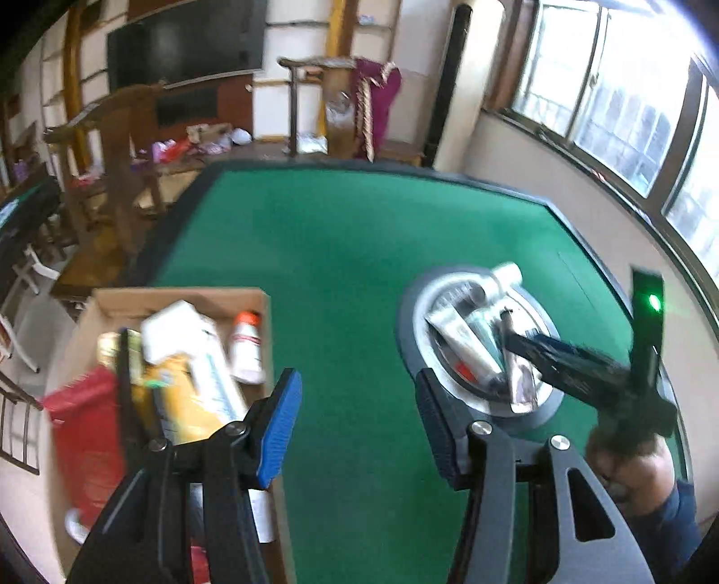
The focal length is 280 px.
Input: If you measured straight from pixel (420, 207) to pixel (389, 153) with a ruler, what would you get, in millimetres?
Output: Somewhere around 1456 mm.
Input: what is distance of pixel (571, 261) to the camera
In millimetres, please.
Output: Somewhere near 441 mm.
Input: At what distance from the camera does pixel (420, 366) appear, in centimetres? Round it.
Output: I'd estimate 26 cm.
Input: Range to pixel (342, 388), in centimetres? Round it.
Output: It's 24 cm away.
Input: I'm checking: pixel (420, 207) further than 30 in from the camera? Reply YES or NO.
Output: NO
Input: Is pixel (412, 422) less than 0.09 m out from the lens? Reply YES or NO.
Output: NO
